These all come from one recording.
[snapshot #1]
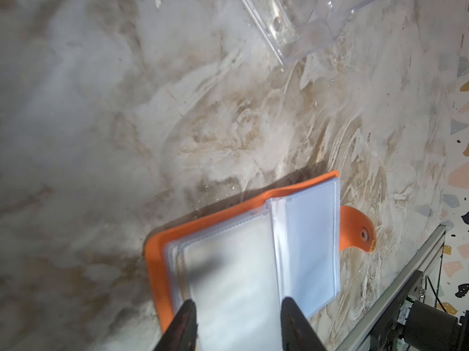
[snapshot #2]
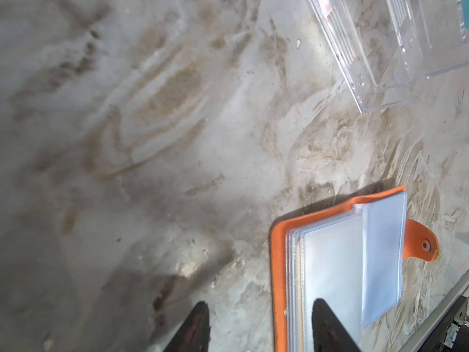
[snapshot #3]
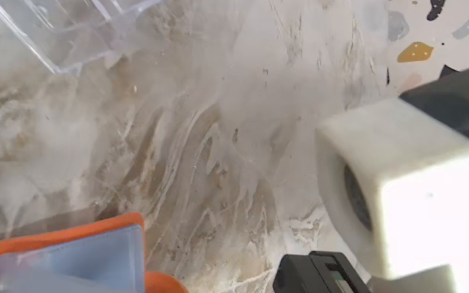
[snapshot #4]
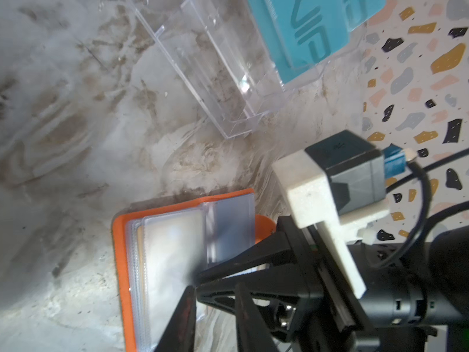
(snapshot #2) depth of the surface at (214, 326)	10.8 cm.
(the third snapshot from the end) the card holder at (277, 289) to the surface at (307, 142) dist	7.9 cm.
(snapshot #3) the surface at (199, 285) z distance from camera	24.0 cm.
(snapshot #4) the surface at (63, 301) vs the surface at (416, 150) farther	The surface at (416, 150).
